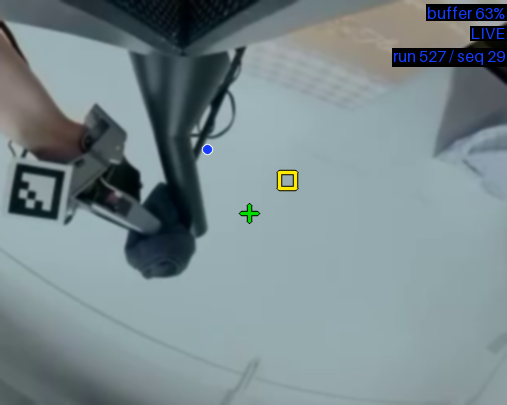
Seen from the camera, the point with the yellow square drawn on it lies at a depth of 110 cm.
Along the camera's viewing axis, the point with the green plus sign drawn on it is 111 cm out.
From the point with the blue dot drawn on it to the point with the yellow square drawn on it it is 38 cm.
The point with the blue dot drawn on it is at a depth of 104 cm.
